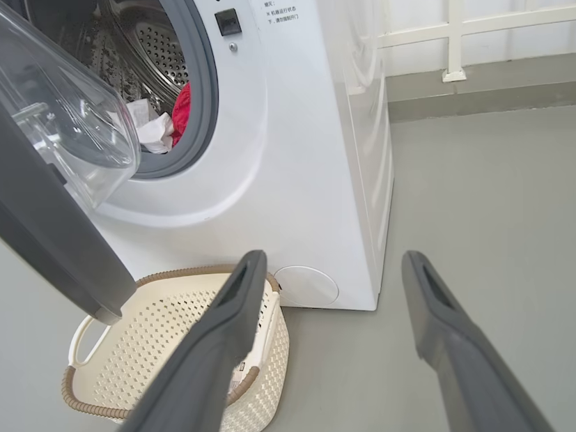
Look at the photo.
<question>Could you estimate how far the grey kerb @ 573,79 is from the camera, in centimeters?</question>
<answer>91.9 centimeters.</answer>
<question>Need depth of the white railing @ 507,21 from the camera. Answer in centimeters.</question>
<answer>100.4 centimeters.</answer>
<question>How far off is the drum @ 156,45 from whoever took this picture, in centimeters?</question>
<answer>77.4 centimeters.</answer>
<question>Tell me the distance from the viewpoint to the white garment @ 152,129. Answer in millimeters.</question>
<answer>544 millimeters.</answer>
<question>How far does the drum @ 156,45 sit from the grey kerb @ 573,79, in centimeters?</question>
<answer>111.8 centimeters.</answer>
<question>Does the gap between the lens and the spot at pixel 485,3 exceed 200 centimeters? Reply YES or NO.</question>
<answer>NO.</answer>
